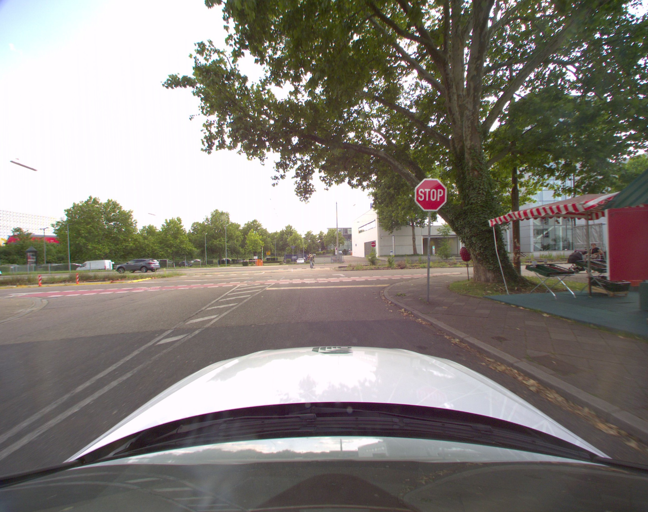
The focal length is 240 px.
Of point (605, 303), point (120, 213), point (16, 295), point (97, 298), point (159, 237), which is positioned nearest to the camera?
point (605, 303)

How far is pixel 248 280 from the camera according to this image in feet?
49.3

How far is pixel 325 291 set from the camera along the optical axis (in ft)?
32.4

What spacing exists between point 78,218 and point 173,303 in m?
61.5

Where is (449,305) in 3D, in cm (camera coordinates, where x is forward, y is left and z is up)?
(645, -322, -134)

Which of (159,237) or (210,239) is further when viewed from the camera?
(210,239)

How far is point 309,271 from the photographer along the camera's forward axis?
841 inches

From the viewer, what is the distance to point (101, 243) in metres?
51.6

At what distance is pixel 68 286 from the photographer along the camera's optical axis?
50.5 feet

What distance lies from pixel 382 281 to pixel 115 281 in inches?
787

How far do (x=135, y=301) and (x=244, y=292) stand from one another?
4.02m

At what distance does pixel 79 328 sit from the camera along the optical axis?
5.58 m

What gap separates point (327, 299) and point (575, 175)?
11.4m

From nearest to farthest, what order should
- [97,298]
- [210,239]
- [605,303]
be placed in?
[605,303] → [97,298] → [210,239]

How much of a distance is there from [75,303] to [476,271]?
15.1 m

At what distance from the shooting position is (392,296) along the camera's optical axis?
27.9 ft

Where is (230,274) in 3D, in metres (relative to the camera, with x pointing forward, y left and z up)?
(20.66, 8.37, -1.71)

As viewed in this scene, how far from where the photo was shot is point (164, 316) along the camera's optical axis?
6.38m

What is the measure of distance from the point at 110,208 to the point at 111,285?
5349 centimetres

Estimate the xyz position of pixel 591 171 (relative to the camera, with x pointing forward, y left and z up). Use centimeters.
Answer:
(839, -911, 282)

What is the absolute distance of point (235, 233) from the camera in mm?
79270

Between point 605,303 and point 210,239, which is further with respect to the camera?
point 210,239

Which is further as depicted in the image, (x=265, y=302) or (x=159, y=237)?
(x=159, y=237)
